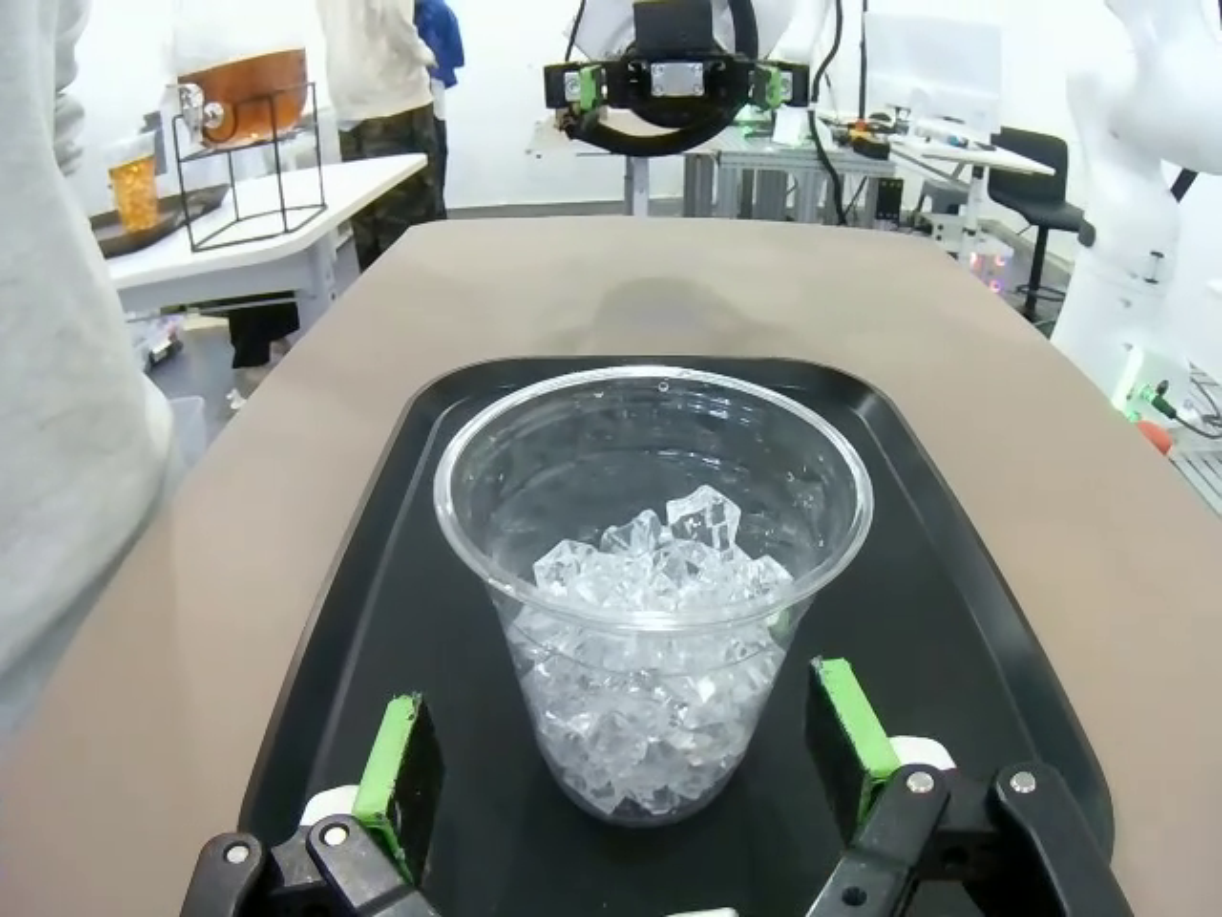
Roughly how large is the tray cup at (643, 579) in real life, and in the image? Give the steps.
Physical size ≈ 8.6 cm
Edge pixels: (439, 464), (784, 658)
Size in pixels = √((784 − 439)² + (658 − 464)²) = 396 px
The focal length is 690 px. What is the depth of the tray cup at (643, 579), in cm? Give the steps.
Distance = focal length × physical size ÷ size in pixels = 690 × 8.6 ÷ 396 = 15.0 cm
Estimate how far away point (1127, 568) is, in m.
0.27
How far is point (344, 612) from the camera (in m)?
0.23
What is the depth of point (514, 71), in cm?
299.7
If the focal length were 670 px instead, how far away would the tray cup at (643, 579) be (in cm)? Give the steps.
Distance = focal length × physical size ÷ size in pixels = 670 × 8.6 ÷ 396 = 14.6 cm
